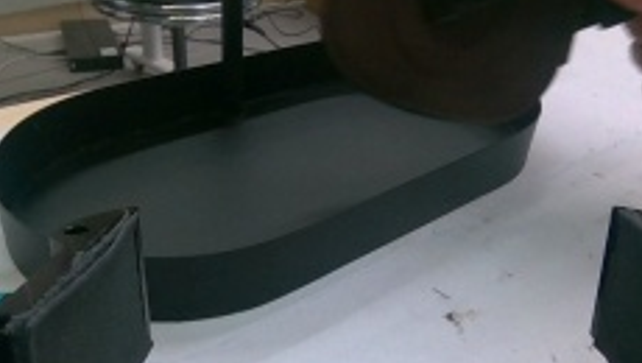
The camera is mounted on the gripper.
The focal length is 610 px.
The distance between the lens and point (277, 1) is 114.5 inches.
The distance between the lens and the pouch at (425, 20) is 10.4 inches.
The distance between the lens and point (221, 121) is 14.1 inches.
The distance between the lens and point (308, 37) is 98.4 inches.
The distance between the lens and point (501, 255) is 10.7 inches.
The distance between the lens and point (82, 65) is 80.6 inches.
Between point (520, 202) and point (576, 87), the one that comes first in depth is point (520, 202).
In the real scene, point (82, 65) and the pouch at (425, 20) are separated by 78.6 inches, point to point.
